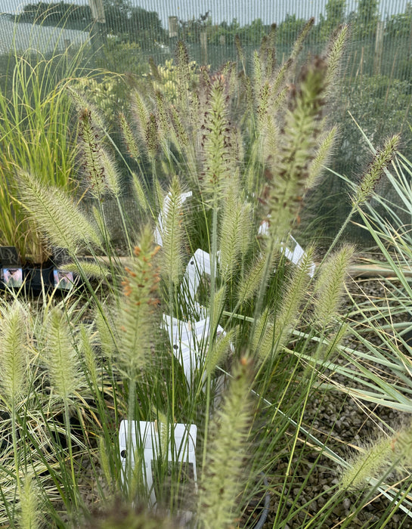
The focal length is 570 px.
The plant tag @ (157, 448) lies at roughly 19.8 inches from the camera.
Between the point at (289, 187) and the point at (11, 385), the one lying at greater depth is the point at (11, 385).
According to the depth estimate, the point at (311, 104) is 12.5 inches from the camera.
